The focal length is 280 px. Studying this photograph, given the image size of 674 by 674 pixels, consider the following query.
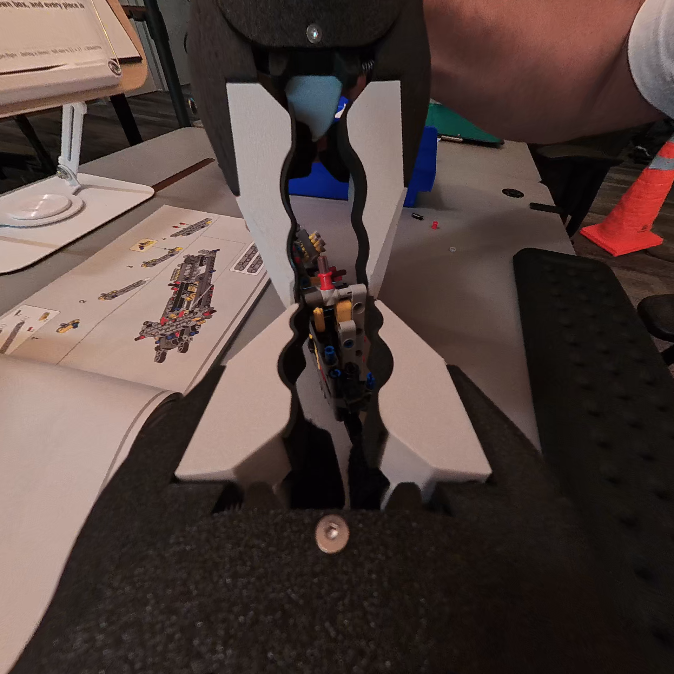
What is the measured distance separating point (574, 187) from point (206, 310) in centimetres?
107.4

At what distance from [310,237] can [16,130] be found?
375.0cm

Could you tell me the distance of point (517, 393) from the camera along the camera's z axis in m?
0.220

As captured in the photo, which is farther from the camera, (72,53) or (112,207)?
(112,207)

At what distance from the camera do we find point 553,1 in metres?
0.196

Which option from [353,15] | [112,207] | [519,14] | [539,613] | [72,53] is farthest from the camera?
[112,207]

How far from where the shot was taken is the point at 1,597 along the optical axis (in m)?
0.124

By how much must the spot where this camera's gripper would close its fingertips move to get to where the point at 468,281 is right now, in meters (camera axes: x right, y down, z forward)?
(0.145, -0.047, 0.159)

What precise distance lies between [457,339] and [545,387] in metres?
0.074

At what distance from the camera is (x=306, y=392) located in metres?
0.211

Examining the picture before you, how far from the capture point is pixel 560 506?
2.27 inches

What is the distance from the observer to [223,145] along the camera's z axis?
0.386 ft

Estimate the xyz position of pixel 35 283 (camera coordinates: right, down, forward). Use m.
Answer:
(-0.293, -0.052, 0.275)

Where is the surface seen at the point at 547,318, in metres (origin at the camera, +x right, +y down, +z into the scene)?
(0.187, -0.016, 0.252)

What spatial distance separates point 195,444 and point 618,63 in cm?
36.8

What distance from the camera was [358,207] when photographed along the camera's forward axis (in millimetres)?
139

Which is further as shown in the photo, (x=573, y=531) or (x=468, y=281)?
(x=468, y=281)

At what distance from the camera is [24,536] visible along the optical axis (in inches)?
5.33

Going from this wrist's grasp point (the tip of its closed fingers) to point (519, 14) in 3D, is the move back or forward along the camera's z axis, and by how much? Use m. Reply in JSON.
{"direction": "forward", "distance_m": 0.041}

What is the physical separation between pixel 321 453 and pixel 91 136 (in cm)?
365.5

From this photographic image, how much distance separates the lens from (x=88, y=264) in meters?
0.293

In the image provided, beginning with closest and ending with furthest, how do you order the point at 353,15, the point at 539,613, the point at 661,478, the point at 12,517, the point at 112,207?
the point at 539,613, the point at 353,15, the point at 12,517, the point at 661,478, the point at 112,207

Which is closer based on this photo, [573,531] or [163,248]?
[573,531]

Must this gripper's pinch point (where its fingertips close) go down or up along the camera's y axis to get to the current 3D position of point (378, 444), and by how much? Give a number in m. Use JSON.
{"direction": "down", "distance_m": 0.042}

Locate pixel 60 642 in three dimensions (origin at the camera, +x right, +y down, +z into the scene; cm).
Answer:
(-4.0, 4.4, 4.1)

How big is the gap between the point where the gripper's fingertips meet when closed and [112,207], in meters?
0.400

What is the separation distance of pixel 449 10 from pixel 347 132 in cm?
15.8
